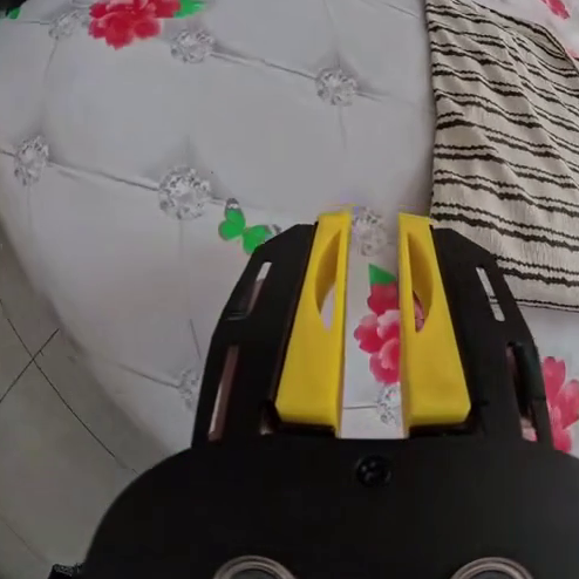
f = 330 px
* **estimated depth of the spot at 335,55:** 21 cm
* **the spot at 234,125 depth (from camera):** 20 cm
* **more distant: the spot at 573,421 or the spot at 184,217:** the spot at 573,421
